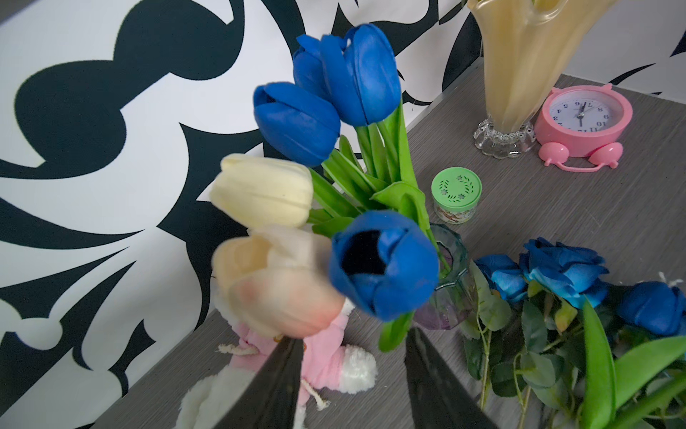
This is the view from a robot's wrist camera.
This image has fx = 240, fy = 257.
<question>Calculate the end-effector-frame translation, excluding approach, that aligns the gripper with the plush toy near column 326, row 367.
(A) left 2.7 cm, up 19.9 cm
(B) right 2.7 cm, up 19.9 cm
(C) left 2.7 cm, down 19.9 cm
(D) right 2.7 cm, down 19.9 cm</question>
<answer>(C)</answer>
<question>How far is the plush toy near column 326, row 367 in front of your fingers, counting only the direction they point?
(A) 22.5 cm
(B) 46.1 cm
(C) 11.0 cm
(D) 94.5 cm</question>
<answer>(C)</answer>
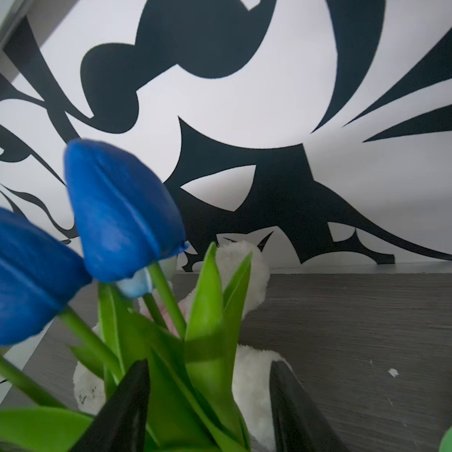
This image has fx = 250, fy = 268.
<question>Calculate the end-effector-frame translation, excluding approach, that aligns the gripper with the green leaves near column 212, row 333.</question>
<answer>Left 0.4 cm, up 0.9 cm</answer>
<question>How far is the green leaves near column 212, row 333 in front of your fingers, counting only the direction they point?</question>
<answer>0.9 cm</answer>
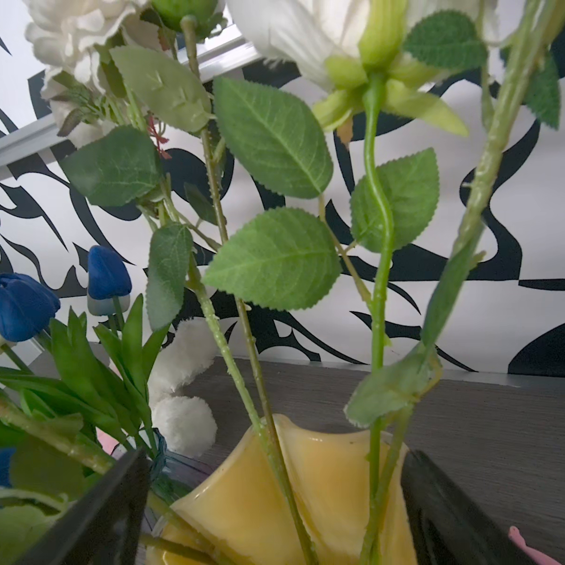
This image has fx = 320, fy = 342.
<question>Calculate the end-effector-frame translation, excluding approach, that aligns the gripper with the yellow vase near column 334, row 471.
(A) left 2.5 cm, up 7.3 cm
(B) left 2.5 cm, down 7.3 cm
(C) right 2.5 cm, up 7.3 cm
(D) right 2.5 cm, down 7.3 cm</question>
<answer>(D)</answer>
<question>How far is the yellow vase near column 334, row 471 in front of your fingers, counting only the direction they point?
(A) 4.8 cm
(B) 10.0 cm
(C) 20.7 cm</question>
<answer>(A)</answer>
